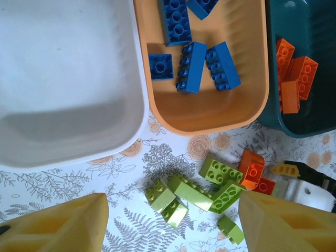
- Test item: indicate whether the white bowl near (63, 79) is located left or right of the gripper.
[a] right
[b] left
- b
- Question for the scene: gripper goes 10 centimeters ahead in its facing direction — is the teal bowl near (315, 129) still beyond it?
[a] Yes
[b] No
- a
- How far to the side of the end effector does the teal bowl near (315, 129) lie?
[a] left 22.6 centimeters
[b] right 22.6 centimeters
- b
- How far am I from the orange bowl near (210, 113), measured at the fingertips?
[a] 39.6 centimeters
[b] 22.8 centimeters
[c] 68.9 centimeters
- b
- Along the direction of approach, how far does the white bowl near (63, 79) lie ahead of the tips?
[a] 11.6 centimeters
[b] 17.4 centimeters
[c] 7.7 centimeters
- b
